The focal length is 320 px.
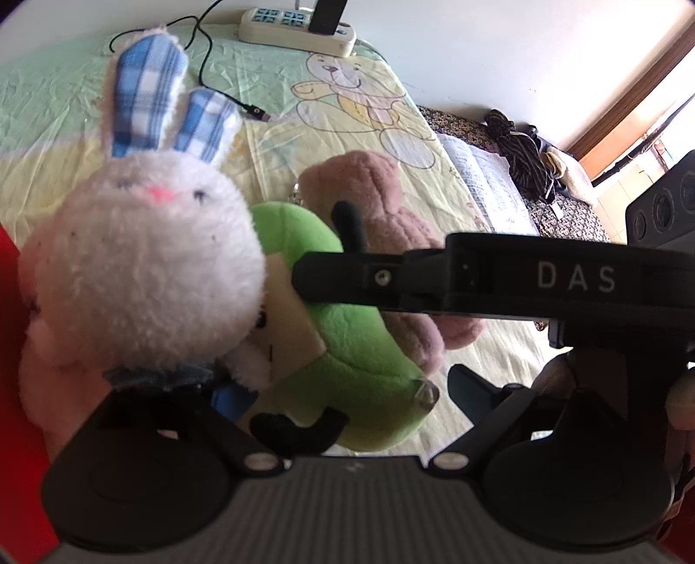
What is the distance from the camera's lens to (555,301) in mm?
61

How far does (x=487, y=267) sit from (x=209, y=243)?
63 mm

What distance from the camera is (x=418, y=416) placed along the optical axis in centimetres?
12.1

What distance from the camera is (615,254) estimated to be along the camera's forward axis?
54 mm

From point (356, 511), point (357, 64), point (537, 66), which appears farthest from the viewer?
point (537, 66)

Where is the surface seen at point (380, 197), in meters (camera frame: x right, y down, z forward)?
(0.014, -0.057, 0.195)

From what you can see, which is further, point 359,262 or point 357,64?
point 357,64

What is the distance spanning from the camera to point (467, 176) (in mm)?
540

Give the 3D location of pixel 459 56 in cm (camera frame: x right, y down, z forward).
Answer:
(21.4, -49.0, 52.7)

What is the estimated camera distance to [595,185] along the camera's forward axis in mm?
1133

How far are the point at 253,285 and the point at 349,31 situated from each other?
47.0cm

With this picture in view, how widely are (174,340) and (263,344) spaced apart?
1.88 inches

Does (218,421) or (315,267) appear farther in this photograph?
(315,267)

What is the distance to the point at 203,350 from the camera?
0.075 metres

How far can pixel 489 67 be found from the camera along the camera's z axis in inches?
22.35

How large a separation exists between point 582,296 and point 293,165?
24.3cm

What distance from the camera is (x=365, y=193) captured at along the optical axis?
19.1 centimetres

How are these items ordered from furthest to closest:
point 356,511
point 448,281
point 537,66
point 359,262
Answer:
point 537,66
point 359,262
point 448,281
point 356,511

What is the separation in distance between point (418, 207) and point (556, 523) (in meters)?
0.274

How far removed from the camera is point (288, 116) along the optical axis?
0.279 m

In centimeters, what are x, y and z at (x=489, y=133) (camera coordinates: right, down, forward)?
(34.0, -40.1, 72.0)

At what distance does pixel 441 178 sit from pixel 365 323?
24.9 cm

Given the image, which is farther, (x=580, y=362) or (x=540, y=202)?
(x=540, y=202)
